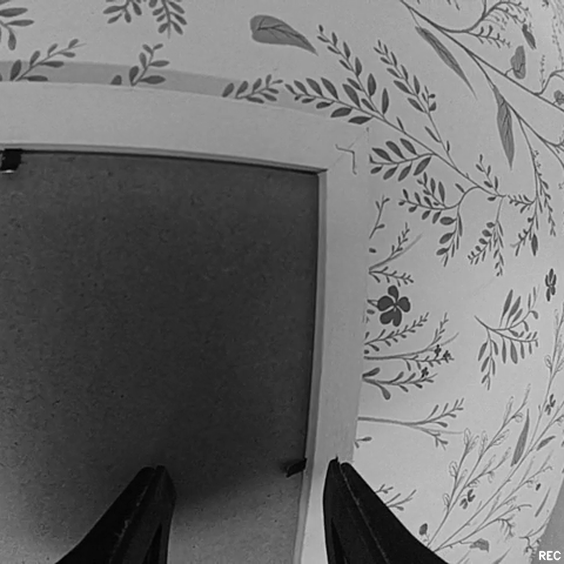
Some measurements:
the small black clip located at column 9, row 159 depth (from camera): 77 mm
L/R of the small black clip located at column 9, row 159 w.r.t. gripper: left
